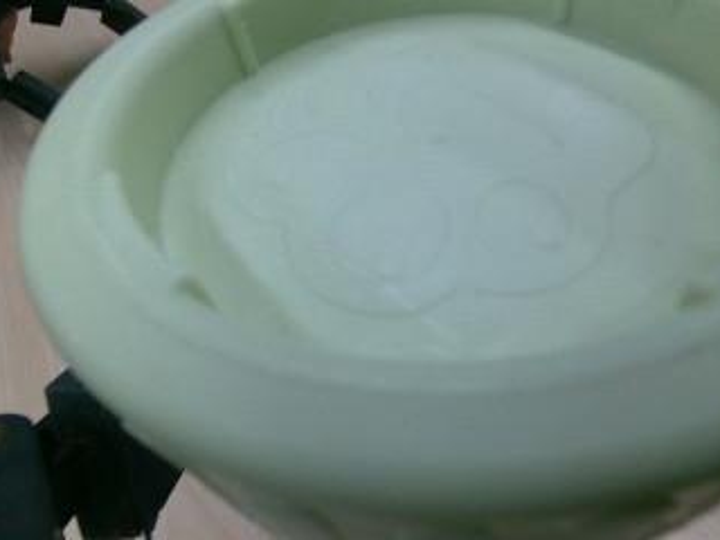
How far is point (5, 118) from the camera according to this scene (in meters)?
0.337

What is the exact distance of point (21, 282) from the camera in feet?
0.776

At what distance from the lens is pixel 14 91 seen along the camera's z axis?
0.919ft

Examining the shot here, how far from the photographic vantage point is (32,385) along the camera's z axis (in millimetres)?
199

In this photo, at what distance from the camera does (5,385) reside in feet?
0.659

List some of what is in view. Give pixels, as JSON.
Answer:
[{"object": "lid", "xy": [446, 226]}]

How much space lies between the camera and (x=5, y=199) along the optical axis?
279mm
